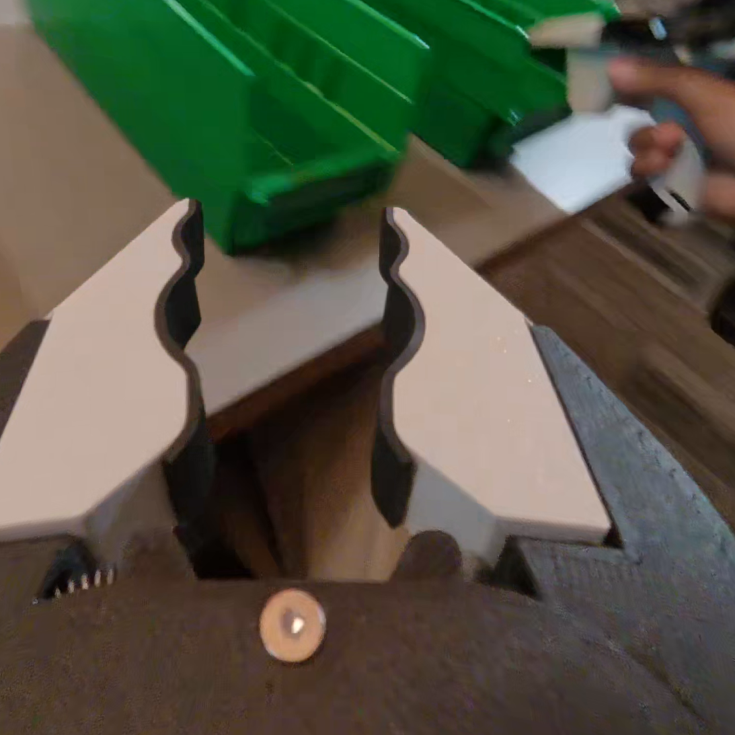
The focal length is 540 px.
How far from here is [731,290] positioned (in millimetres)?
332

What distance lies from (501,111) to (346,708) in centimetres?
32.9

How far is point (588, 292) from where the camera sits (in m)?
1.538

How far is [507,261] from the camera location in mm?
354

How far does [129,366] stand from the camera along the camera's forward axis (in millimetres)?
81

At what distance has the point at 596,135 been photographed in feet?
1.498

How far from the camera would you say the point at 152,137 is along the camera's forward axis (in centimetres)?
25.2

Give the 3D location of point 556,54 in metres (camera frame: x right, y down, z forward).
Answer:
(0.126, -0.211, 0.342)

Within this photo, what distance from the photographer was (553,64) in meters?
0.346

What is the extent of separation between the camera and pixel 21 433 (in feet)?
0.232

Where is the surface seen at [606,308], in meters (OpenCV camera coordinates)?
(0.621, -0.182, 1.518)

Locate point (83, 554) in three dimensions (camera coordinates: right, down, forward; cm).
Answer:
(-3.3, 2.0, 6.4)

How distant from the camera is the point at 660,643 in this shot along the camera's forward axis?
0.208 ft
